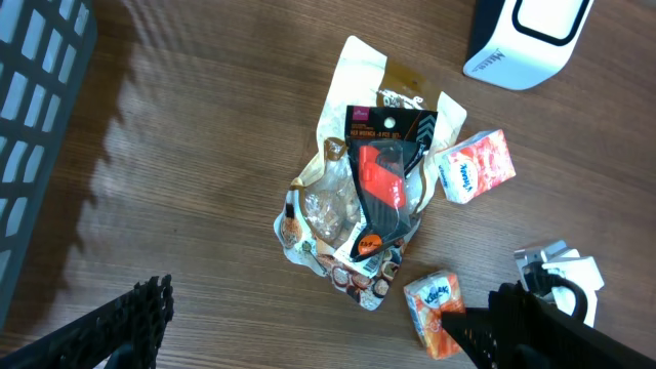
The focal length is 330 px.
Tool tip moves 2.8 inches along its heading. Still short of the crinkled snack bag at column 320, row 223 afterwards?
yes
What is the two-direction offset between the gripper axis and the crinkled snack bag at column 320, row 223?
left by 0.3 inches and down by 3.3 inches
